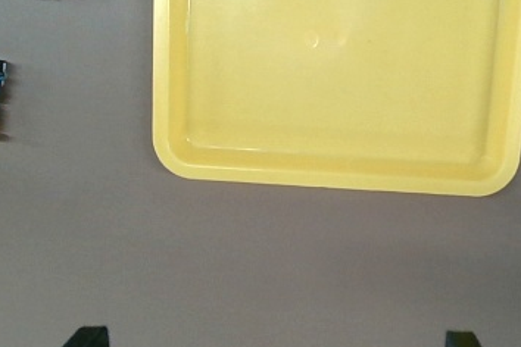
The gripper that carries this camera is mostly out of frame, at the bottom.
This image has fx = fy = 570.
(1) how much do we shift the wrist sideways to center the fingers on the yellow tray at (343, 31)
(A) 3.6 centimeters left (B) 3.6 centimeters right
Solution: B
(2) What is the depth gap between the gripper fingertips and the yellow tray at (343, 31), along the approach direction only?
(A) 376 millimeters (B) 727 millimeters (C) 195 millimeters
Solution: A
